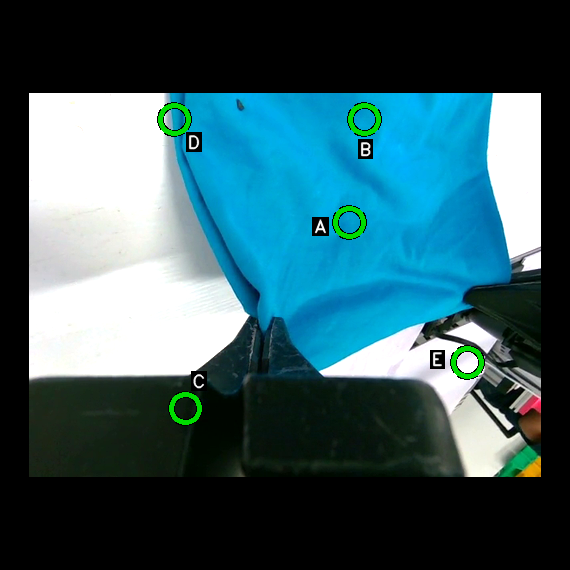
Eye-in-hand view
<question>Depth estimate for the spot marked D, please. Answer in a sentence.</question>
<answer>The spot marked D sits 13.7 centimeters from the camera.</answer>
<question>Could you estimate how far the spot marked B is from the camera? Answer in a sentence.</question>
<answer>The spot marked B has a depth from the camera of 17.9 centimeters.</answer>
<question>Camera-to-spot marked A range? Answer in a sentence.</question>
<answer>The spot marked A appears at a camera distance of 20.0 centimeters.</answer>
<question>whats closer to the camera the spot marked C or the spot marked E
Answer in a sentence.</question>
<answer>Of the spot marked C and the spot marked E, nearest the camera position is the spot marked C.</answer>
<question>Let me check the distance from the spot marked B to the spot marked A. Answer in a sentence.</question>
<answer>The 3D distance between the spot marked B and the spot marked A comes to 5.9 centimeters.</answer>
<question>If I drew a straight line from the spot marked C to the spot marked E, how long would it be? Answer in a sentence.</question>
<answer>The segment joining the spot marked C and the spot marked E has a length of 78.0 centimeters.</answer>
